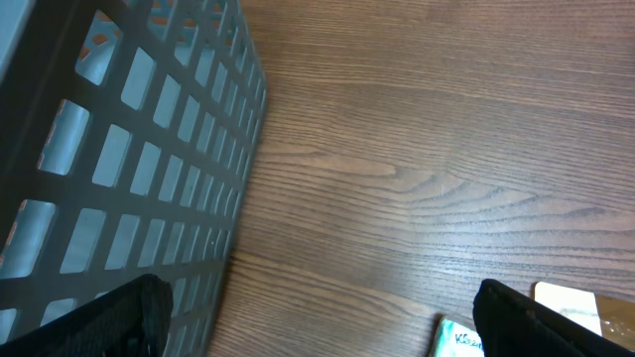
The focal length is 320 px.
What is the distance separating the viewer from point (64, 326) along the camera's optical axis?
6.3 cm

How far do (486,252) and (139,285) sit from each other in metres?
0.295

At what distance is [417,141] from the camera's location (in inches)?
12.99

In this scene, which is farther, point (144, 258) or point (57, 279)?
point (144, 258)

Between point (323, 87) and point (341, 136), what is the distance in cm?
6.2

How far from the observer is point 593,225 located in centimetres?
28.6

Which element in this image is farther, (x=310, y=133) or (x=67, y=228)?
(x=310, y=133)

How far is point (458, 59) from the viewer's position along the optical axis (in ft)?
1.124

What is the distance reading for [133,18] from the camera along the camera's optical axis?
139 millimetres

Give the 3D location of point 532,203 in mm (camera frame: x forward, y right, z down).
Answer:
(298, 199, 23)

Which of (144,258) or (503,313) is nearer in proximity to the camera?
(503,313)

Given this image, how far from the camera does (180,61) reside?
18.0cm

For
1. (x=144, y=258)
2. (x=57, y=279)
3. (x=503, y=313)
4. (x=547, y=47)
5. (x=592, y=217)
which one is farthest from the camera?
(x=547, y=47)

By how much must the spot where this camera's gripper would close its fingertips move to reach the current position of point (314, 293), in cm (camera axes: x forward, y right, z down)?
(21.8, -0.4, 7.7)

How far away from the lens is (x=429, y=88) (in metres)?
0.341

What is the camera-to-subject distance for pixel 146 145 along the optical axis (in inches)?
6.63

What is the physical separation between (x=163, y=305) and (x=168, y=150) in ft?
0.367

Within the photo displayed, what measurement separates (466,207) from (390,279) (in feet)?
0.327

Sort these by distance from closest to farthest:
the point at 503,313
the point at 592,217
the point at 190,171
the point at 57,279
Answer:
the point at 503,313
the point at 57,279
the point at 190,171
the point at 592,217

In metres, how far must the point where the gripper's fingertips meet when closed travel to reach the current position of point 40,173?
0.104

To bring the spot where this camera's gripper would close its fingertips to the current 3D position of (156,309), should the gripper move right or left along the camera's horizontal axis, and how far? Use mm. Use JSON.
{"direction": "left", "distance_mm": 46}

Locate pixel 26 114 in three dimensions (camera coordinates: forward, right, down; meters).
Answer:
(0.104, -0.095, -0.021)

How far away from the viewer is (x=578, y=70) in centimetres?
31.8

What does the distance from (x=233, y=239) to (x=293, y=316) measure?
9.8 centimetres

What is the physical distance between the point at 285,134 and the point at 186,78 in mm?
170

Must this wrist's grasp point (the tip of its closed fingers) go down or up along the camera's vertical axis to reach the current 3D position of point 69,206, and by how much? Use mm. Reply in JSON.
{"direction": "up", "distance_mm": 23}

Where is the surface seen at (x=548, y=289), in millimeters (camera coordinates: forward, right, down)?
(275, 198, 95)
